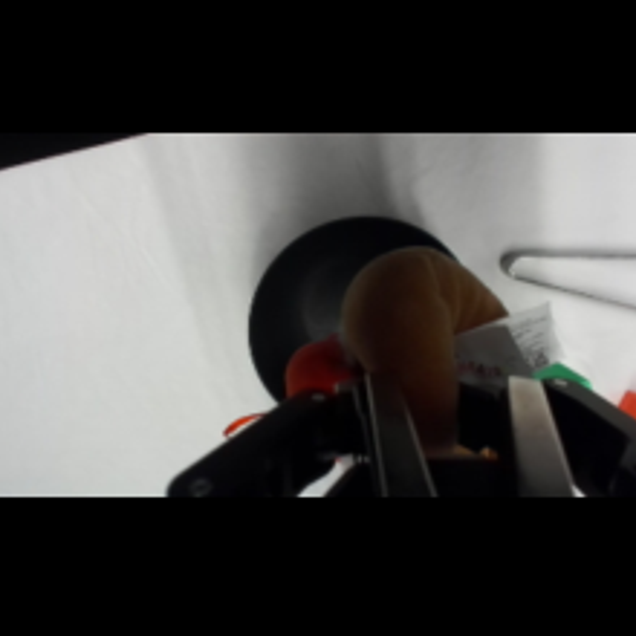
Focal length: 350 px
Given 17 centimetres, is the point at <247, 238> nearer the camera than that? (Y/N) N
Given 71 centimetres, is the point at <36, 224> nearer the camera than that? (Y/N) Y
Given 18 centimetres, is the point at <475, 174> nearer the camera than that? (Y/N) N
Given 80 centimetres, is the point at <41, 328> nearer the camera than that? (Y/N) Y
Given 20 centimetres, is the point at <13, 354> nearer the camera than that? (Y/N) N
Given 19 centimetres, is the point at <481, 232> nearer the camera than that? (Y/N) N
